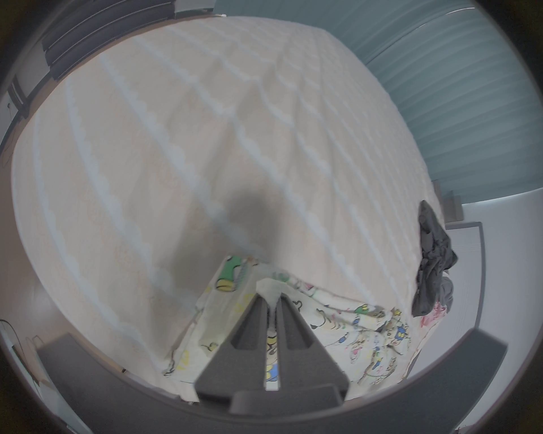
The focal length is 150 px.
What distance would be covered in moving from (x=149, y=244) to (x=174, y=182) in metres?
0.061

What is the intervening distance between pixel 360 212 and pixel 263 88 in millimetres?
257

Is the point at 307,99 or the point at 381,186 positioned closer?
the point at 307,99

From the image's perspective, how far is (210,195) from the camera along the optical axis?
0.133 metres

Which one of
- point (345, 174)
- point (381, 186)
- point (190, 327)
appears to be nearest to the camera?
point (190, 327)

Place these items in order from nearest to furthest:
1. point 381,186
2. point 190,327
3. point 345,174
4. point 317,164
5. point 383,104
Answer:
1. point 190,327
2. point 317,164
3. point 345,174
4. point 381,186
5. point 383,104

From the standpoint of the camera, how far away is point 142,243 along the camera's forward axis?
10.3cm

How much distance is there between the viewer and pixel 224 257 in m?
0.132

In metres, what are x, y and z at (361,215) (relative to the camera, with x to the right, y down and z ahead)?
(0.159, -0.003, 0.235)

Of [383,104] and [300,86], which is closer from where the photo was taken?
[300,86]

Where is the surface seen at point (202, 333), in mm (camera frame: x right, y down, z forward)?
(-58, 99, 98)

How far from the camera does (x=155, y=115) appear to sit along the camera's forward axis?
11.3 cm

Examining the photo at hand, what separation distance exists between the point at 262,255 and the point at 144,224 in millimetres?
118

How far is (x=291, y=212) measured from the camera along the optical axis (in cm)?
17.1

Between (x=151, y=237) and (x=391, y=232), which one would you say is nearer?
(x=151, y=237)

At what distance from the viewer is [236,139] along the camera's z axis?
0.150m

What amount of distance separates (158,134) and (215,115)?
0.065 m

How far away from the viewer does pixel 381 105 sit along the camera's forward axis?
438mm

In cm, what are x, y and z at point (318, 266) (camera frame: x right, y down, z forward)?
(6.1, 6.4, 18.1)

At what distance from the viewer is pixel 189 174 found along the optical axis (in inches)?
4.95

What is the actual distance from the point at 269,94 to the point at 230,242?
0.215 metres

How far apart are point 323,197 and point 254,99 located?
0.551 ft

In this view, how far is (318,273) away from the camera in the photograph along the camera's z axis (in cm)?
18.0
